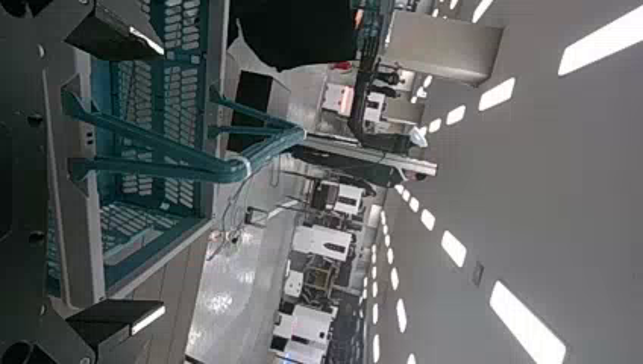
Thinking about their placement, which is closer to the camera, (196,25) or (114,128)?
(114,128)

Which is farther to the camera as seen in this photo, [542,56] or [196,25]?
[542,56]

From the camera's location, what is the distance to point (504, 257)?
341.2 centimetres

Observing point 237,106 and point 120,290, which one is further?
point 237,106

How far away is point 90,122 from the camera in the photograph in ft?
0.698

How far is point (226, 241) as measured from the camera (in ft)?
9.797

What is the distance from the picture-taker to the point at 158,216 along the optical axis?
1.407ft

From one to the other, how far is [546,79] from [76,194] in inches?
167.53

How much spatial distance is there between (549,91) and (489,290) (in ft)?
7.135

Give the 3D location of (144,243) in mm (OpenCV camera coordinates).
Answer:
(-203, 66, 372)

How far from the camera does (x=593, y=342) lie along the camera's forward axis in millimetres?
2115

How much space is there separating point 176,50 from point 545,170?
11.545ft

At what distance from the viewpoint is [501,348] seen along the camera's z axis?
3020mm

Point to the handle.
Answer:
(182, 144)

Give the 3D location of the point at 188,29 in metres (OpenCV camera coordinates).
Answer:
(-0.157, -0.183, 0.382)

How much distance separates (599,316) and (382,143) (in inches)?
70.99

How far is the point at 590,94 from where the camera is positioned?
2.711 meters

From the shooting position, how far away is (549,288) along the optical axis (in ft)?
8.618
